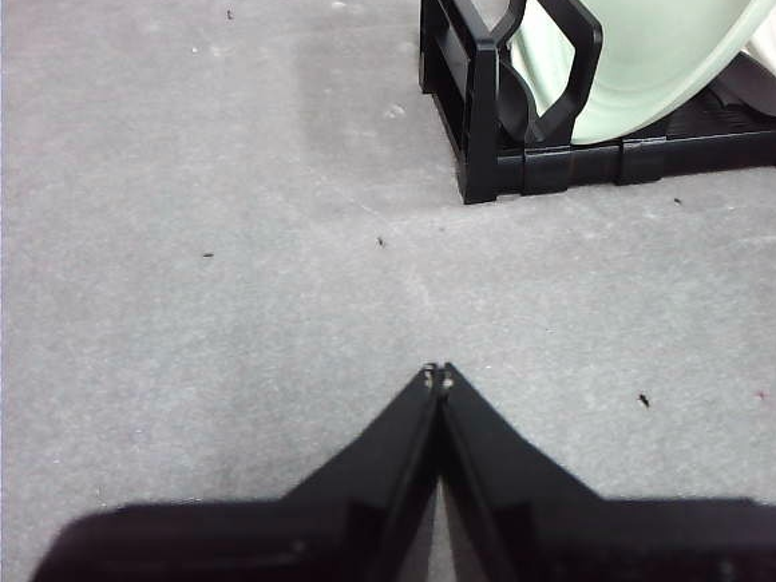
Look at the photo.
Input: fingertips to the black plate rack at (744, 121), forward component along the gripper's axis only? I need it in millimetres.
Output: Approximately 222 millimetres.
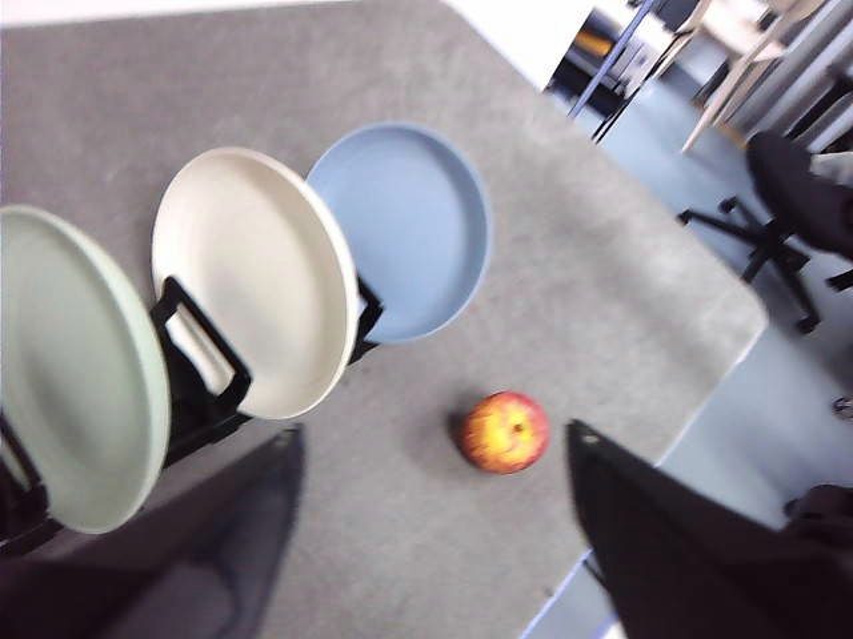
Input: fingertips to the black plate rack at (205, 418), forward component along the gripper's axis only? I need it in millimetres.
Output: Approximately 300 millimetres.
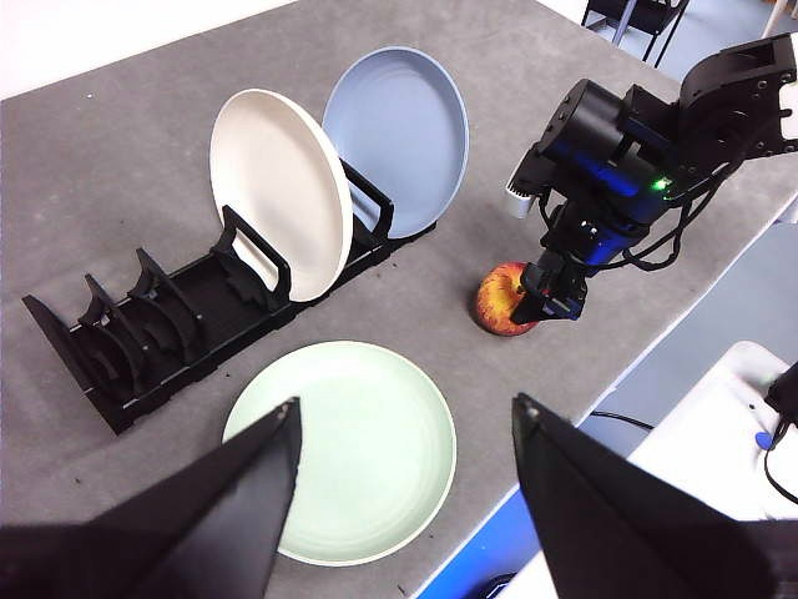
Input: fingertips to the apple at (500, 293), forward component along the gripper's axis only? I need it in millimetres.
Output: Approximately 415 millimetres.
